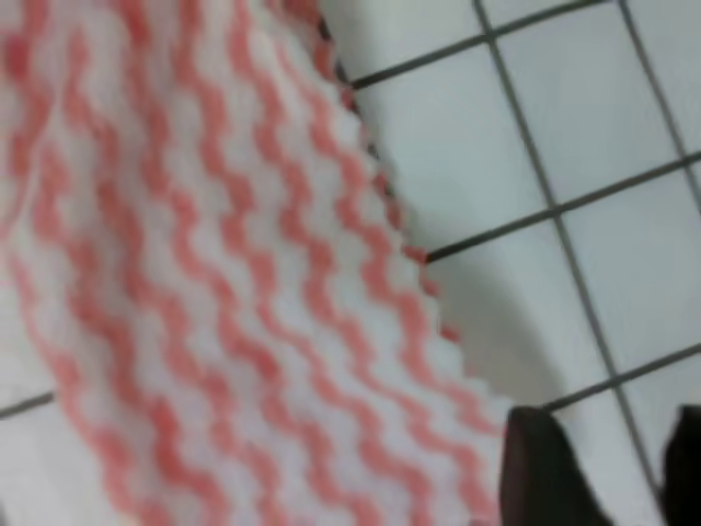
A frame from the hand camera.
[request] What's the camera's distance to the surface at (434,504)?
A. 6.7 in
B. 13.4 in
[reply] A. 6.7 in
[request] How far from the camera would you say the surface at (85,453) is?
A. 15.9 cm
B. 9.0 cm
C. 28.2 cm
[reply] A. 15.9 cm
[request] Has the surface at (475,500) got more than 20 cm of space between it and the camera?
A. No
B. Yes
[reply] A. No
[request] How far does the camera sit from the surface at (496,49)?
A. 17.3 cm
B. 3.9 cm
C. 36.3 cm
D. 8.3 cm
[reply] A. 17.3 cm
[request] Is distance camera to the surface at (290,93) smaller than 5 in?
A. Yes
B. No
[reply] B. No
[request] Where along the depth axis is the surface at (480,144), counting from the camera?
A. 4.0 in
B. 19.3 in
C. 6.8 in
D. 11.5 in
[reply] C. 6.8 in
